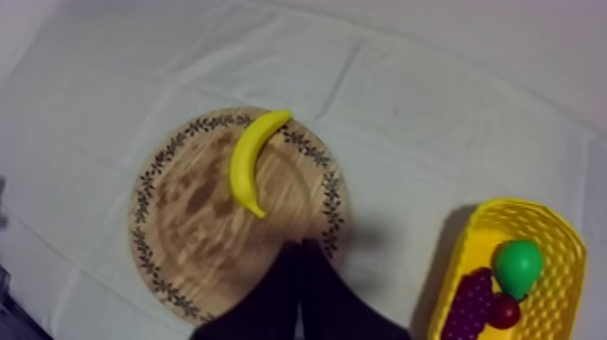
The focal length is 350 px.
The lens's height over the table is 44.9 centimetres.
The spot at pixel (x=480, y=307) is 4.2 centimetres above the table.
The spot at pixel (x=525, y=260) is 5.5 centimetres above the table.
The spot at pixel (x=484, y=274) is 2.6 centimetres above the table.
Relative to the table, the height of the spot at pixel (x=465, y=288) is 3.7 centimetres.
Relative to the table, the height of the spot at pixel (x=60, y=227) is 0.0 centimetres.
